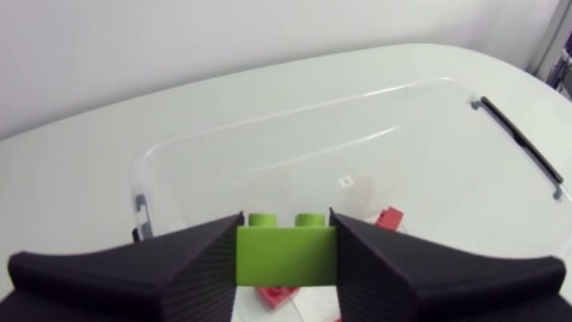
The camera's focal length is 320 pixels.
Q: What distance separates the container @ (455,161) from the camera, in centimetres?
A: ~27.9 centimetres
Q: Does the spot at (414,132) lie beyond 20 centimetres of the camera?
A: yes
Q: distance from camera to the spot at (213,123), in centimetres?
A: ~44.1 centimetres
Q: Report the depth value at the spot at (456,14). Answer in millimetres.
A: ~706 millimetres
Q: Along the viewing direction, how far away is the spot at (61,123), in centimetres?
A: ~41.0 centimetres
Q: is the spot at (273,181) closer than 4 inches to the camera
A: no
